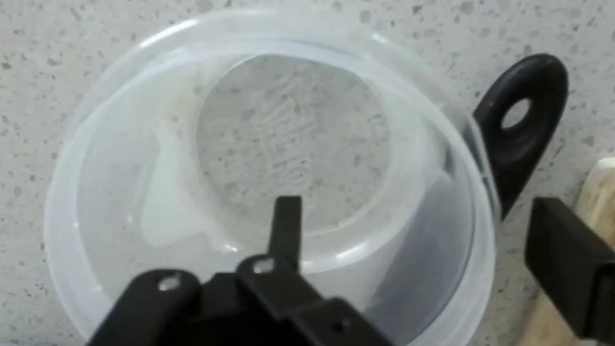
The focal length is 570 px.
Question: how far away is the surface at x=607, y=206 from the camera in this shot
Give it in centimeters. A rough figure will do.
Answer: Roughly 20 cm

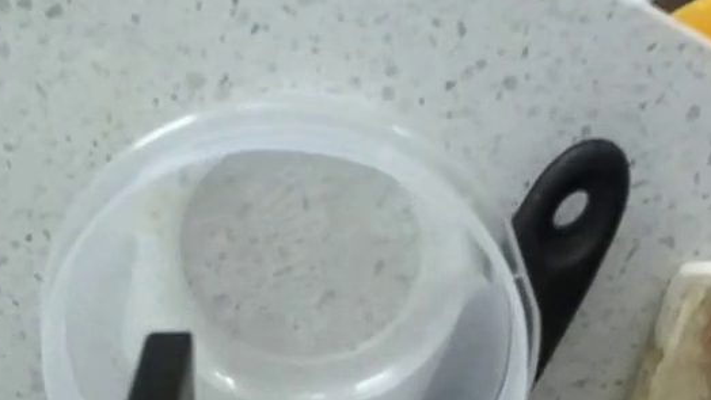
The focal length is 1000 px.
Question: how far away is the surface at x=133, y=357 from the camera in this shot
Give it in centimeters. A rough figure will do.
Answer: Roughly 30 cm

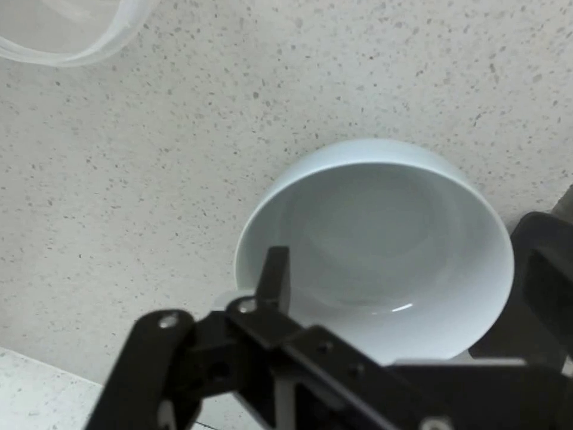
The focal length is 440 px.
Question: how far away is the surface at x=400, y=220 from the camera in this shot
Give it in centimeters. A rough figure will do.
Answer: Roughly 32 cm

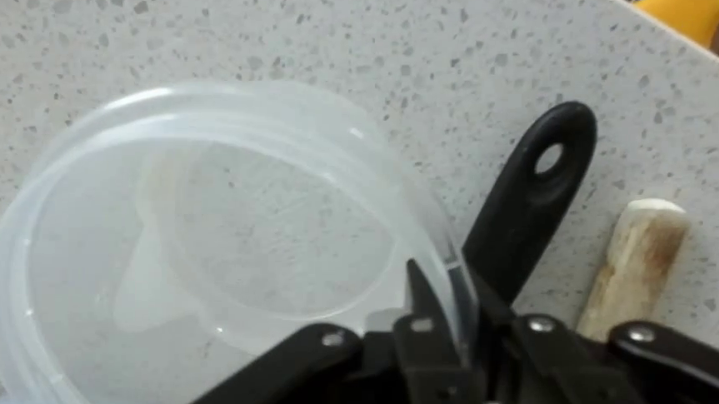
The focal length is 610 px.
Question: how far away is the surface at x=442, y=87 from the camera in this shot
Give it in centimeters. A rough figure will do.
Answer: Roughly 22 cm

